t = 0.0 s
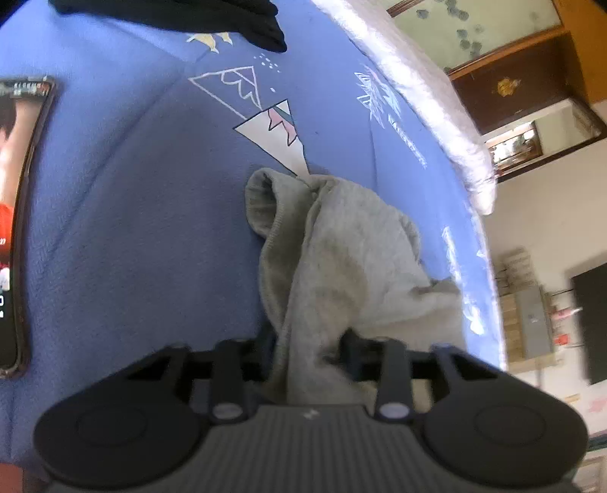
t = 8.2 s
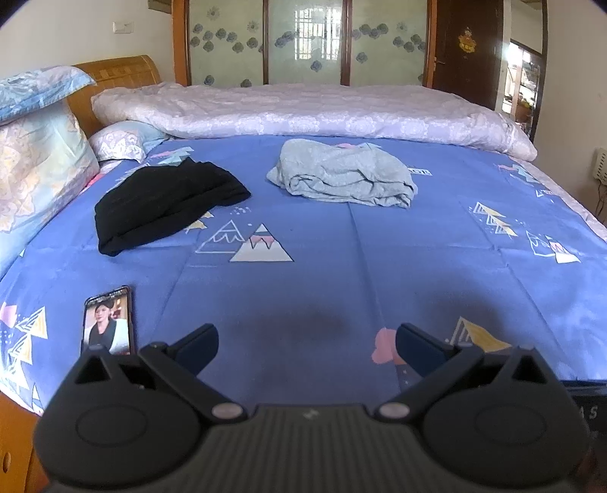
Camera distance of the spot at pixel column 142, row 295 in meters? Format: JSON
{"estimate_m": 0.314}

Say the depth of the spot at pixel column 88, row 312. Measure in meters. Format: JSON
{"estimate_m": 0.268}

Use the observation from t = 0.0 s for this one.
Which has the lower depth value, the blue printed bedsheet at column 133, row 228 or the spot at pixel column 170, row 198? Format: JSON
{"estimate": "blue printed bedsheet at column 133, row 228"}

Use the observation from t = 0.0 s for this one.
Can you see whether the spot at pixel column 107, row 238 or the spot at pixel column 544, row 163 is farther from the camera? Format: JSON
{"estimate": "spot at pixel column 544, row 163"}

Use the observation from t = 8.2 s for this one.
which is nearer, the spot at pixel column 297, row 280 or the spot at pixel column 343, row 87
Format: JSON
{"estimate": "spot at pixel column 297, row 280"}

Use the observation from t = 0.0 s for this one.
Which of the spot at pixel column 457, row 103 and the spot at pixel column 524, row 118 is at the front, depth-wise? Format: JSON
{"estimate": "spot at pixel column 457, row 103"}

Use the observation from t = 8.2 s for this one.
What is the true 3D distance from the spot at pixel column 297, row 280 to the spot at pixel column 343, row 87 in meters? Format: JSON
{"estimate_m": 1.420}

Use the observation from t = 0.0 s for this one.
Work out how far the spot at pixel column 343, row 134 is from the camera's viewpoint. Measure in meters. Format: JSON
{"estimate_m": 0.328}

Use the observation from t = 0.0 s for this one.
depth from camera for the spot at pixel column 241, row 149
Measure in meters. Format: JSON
{"estimate_m": 0.193}

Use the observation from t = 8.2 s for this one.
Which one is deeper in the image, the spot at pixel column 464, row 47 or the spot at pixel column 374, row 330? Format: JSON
{"estimate": "spot at pixel column 464, row 47"}

